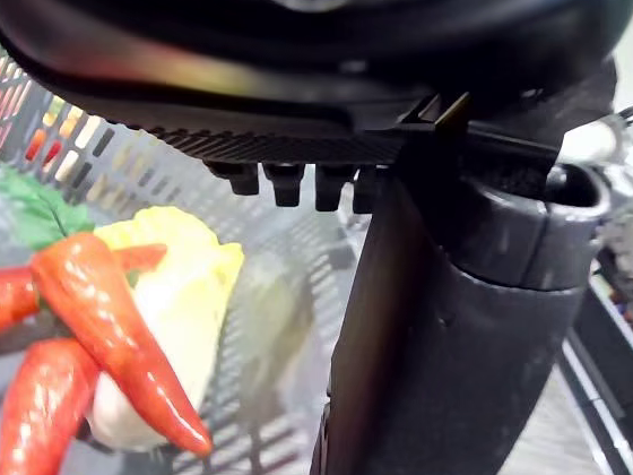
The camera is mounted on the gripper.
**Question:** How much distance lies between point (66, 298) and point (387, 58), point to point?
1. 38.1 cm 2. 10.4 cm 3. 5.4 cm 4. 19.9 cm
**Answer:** 4

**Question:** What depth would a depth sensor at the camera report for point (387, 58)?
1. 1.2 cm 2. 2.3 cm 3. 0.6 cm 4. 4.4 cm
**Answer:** 4

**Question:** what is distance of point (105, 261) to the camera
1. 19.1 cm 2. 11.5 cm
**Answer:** 1

